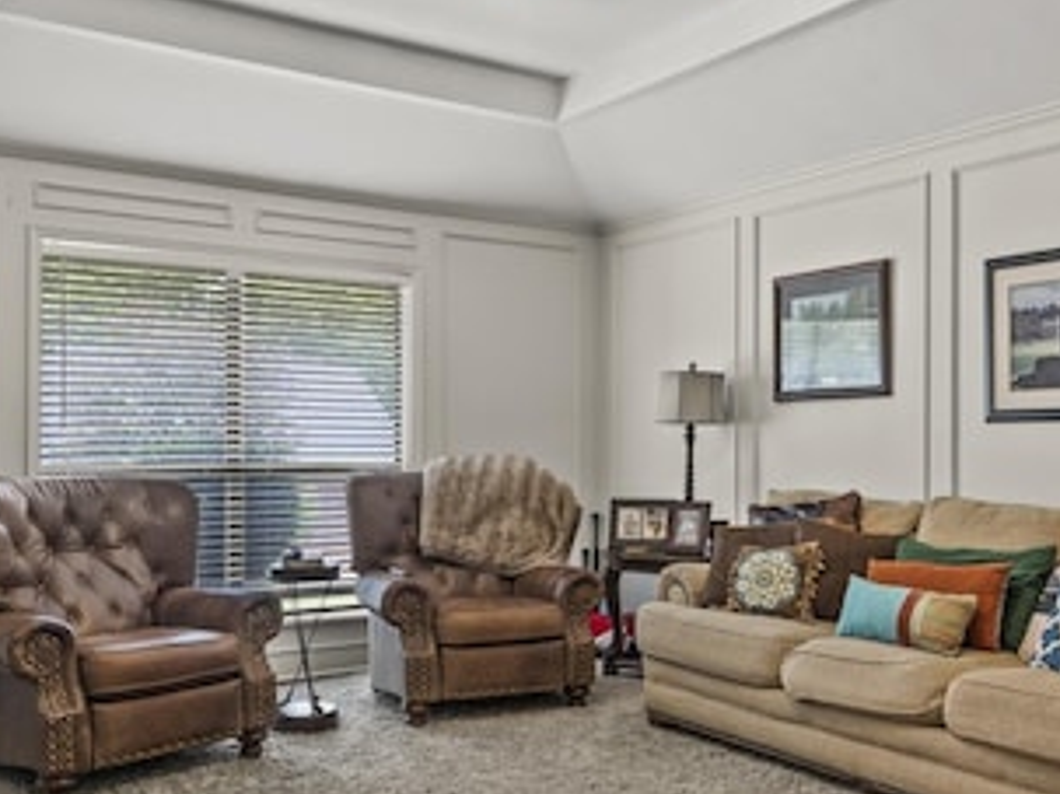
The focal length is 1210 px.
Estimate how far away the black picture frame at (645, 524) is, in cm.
584.8
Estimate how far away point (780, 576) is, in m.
4.539
